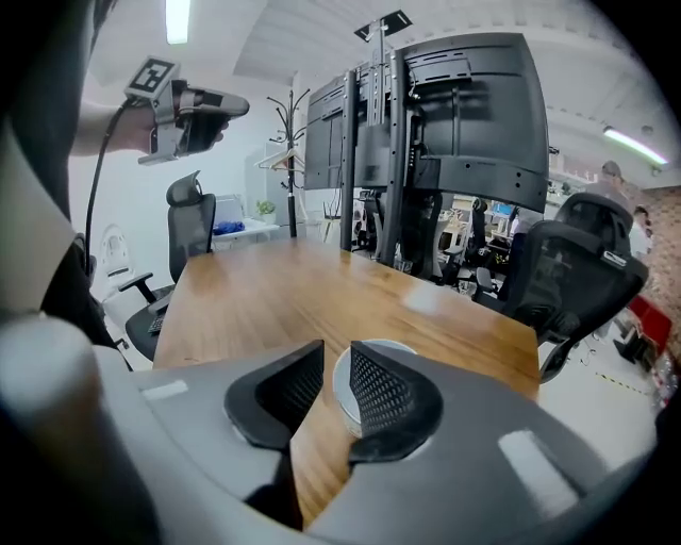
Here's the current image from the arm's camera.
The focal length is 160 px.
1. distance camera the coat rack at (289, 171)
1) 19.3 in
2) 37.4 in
2
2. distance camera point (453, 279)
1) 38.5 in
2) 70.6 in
2
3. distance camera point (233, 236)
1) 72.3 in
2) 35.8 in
2
